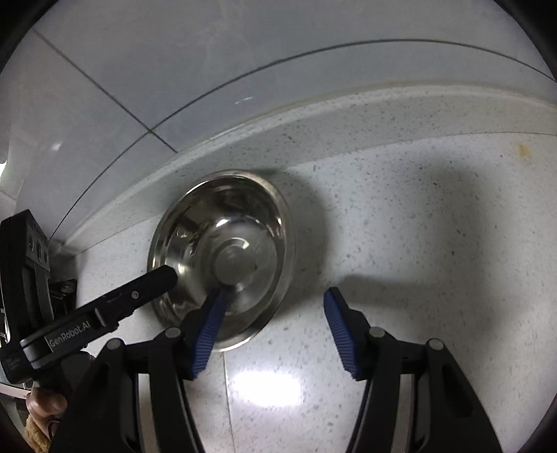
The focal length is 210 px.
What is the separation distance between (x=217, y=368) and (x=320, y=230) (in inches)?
5.28

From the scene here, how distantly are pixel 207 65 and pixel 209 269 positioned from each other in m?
0.153

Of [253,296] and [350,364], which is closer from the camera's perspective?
[350,364]

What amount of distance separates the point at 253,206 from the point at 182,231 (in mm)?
66

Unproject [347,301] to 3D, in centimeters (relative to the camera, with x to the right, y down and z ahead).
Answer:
(4.5, 4.2, 12.7)

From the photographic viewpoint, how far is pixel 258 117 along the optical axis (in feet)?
0.464

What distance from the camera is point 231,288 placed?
0.160 m

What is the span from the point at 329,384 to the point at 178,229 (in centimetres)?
16.3

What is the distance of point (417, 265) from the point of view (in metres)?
0.116

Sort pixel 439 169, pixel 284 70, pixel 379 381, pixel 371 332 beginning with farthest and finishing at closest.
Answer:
pixel 439 169, pixel 284 70, pixel 371 332, pixel 379 381

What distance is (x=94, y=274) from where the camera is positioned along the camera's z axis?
0.273 metres

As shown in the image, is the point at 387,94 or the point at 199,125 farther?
the point at 199,125

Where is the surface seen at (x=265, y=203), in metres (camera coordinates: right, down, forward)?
(-0.008, -0.021, 0.143)

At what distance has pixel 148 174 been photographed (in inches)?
7.18

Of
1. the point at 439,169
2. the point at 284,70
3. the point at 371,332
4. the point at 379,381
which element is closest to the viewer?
the point at 379,381

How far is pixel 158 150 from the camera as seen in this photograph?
15.9 centimetres

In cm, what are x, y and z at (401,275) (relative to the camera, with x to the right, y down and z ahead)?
(7.9, 2.5, 11.9)

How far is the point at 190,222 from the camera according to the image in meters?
0.169

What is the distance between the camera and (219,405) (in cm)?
13.0

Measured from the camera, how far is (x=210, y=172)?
0.582 ft

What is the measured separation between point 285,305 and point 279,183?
3.82 inches

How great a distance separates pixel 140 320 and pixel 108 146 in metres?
0.184

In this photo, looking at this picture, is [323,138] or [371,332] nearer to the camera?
[371,332]
